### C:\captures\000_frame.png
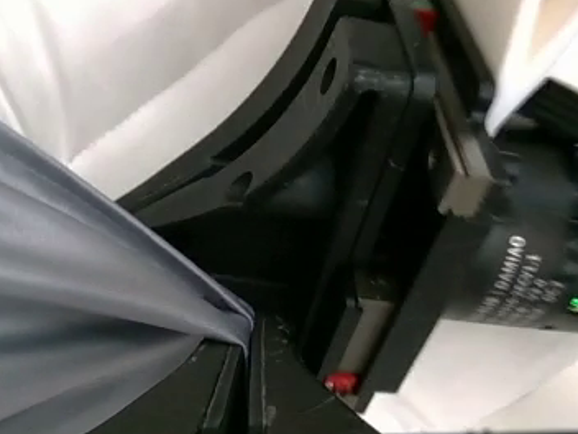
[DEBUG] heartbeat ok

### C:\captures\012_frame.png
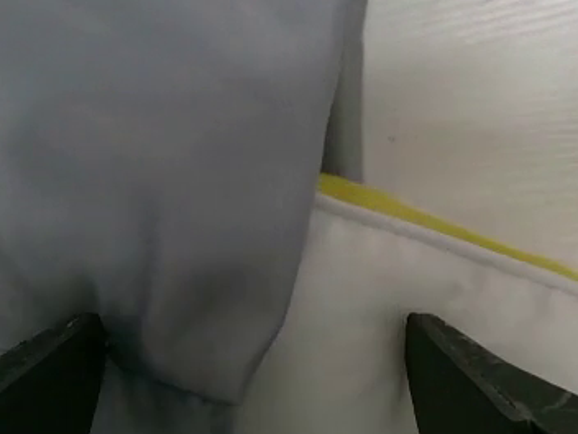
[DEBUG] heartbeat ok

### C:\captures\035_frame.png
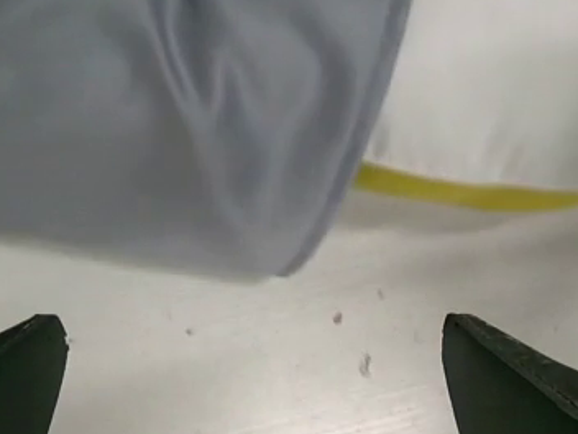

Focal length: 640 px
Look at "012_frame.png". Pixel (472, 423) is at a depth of 10.0 cm.
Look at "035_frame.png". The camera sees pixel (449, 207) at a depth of 31.6 cm.
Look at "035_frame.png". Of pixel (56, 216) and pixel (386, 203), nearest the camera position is pixel (56, 216).
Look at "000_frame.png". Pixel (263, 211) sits 15.2 cm from the camera.
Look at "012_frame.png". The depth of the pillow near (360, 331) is 15.2 cm.
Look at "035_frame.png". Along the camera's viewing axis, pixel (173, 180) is 27.2 cm out.
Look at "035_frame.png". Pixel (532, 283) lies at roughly 33.0 cm from the camera.
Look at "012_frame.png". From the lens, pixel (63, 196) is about 16.1 cm away.
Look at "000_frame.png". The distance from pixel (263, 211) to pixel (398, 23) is 5.0 cm.
